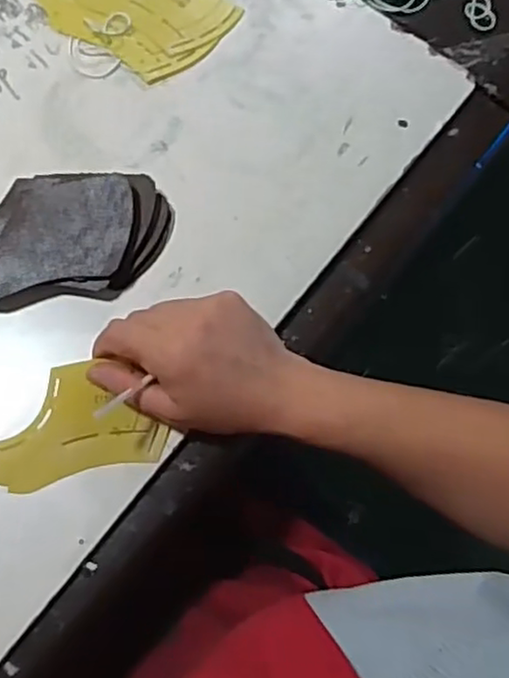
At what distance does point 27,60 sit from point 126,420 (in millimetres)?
294

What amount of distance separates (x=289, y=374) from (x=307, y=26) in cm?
29.5

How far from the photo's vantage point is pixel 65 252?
448 millimetres

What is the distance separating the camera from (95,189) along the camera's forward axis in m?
0.455

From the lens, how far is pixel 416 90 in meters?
0.528

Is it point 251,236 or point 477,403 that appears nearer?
point 477,403

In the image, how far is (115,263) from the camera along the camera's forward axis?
44.7 cm

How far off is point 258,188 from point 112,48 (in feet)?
0.531

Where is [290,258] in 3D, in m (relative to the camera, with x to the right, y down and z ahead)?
(0.025, -0.057, 0.483)

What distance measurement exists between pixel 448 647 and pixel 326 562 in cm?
26.2

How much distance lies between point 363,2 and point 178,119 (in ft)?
0.620

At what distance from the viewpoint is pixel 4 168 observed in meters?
0.478

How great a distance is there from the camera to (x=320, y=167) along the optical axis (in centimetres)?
50.3

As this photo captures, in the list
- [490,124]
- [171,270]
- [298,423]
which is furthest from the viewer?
[490,124]

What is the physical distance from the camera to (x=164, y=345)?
0.397 m

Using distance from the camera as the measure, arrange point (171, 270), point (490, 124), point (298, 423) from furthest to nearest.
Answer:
1. point (490, 124)
2. point (171, 270)
3. point (298, 423)

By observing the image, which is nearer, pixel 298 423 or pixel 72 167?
pixel 298 423

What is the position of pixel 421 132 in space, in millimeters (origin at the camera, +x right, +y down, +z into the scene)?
(126, -157, 516)

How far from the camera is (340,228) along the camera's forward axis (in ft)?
1.606

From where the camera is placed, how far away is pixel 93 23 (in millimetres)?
509

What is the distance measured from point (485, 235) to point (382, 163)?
1072 millimetres

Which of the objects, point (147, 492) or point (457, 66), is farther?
point (457, 66)

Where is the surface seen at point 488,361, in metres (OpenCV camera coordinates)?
(0.462, 0.044, 1.376)
